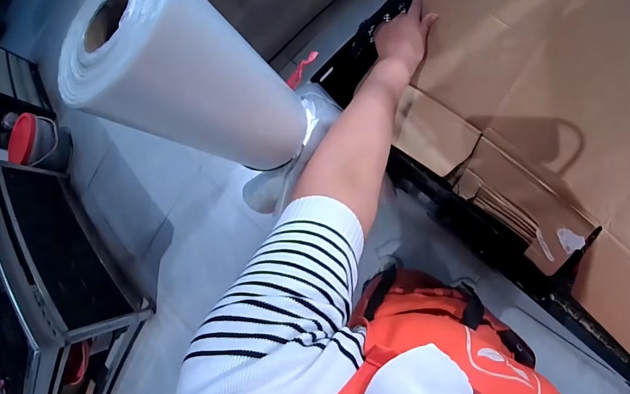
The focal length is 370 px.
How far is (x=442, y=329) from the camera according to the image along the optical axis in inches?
11.29

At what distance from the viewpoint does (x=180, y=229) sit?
160.2cm

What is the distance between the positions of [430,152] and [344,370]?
385 mm

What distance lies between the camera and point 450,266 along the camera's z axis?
1.361m

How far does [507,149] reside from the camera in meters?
0.480

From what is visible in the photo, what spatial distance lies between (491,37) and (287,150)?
357 millimetres

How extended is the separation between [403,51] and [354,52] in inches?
3.52

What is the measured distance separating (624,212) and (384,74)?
1.155 ft

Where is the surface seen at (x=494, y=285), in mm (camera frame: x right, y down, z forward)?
(702, 356, 1293)

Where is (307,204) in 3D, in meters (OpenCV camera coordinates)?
(-0.006, 0.006, 0.297)

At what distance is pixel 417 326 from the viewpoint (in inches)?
11.28

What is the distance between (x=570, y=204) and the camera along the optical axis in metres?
0.388

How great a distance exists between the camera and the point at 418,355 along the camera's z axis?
0.678 feet

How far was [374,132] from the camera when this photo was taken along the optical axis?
38.1 centimetres

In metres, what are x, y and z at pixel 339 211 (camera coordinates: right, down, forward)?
(0.020, 0.012, 0.296)

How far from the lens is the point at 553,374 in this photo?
4.122 feet
